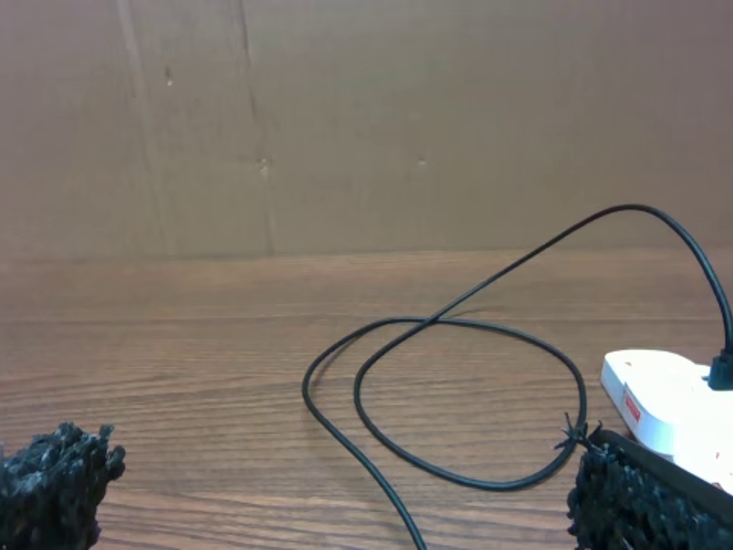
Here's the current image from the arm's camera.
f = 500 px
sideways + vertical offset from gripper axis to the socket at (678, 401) Right 18.9 centimeters, down 11.1 centimeters.
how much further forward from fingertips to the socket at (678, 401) 15.4 centimeters.
